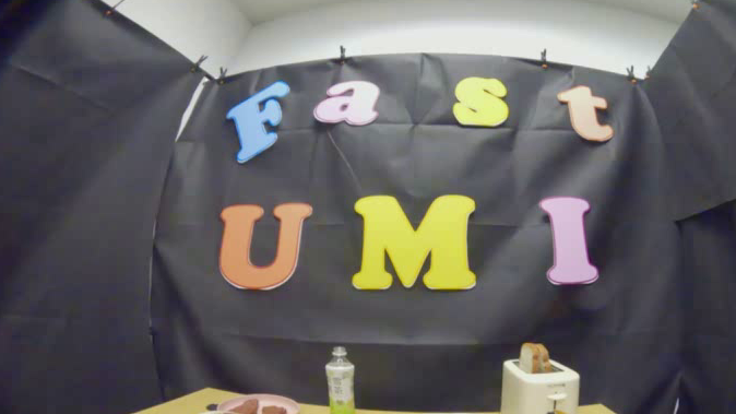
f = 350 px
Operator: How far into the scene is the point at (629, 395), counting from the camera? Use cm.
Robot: 62.2 centimetres
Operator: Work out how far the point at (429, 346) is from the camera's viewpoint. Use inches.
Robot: 32.6 inches
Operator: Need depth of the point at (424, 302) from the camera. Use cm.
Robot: 87.8 centimetres
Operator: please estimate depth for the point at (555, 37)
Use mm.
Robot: 1087 millimetres
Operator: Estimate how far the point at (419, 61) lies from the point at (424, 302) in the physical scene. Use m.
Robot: 0.911 metres
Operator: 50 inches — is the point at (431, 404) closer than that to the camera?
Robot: Yes
